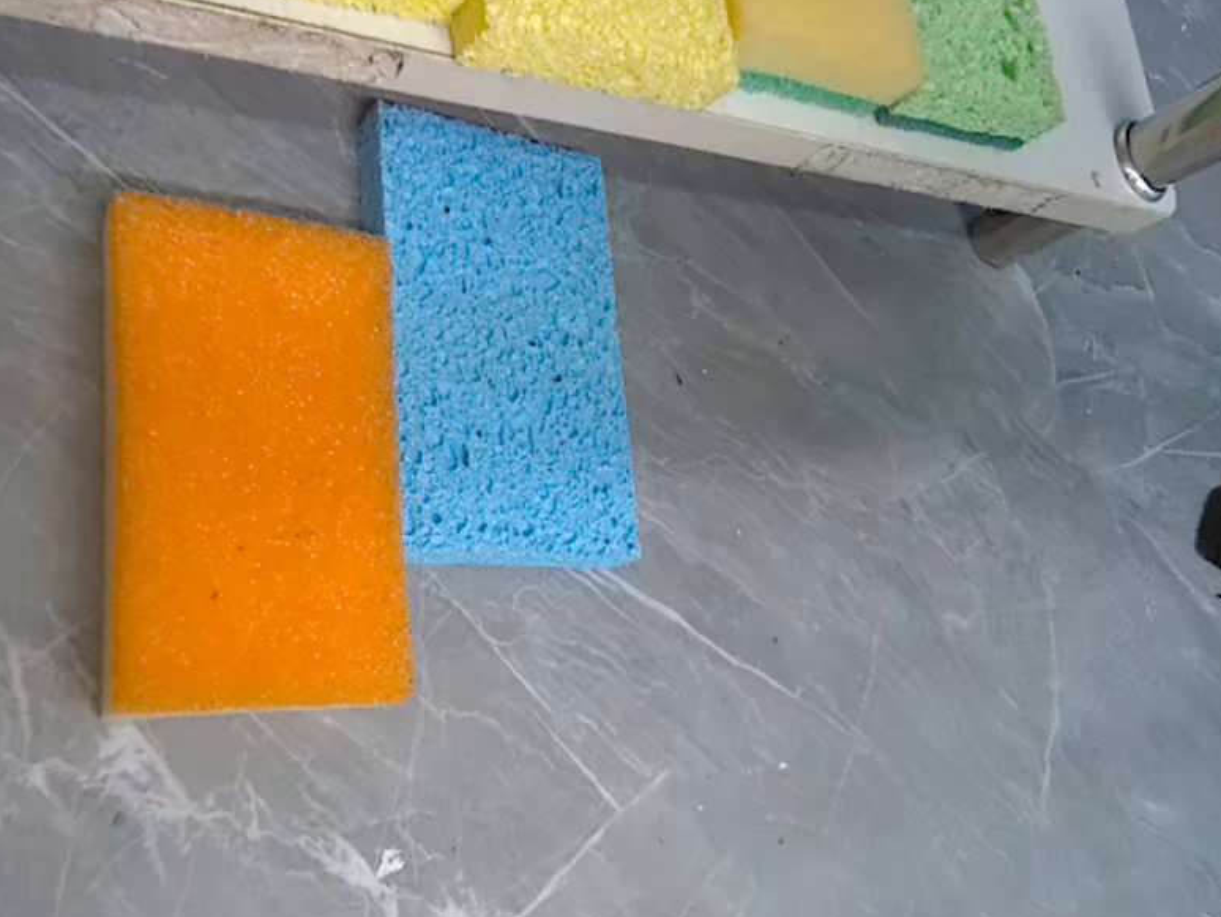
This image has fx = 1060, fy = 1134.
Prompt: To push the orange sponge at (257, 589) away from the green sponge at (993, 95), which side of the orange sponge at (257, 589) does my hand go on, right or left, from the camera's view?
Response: Right.

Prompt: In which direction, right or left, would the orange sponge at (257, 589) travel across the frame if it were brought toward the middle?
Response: Right.

